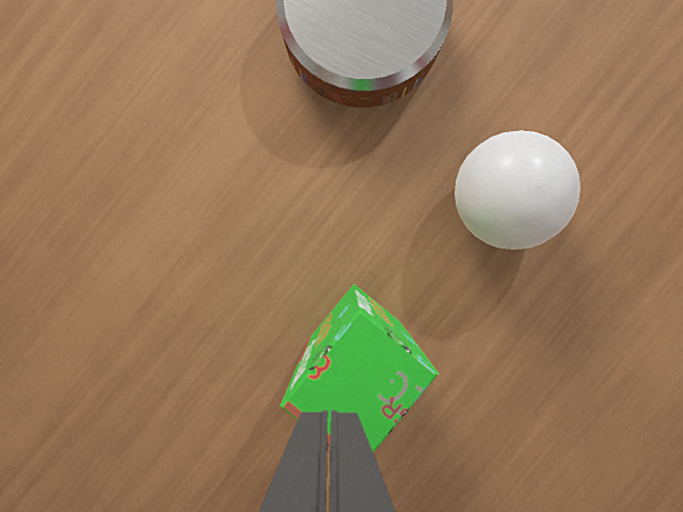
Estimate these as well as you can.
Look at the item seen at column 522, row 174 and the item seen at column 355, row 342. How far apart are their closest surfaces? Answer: 0.057 meters
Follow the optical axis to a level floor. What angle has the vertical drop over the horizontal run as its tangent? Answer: 89°
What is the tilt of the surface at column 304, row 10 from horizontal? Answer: 0°
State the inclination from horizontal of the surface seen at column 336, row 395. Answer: 0°
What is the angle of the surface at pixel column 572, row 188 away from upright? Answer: 50°
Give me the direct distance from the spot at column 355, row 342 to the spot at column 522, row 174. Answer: 0.109 meters
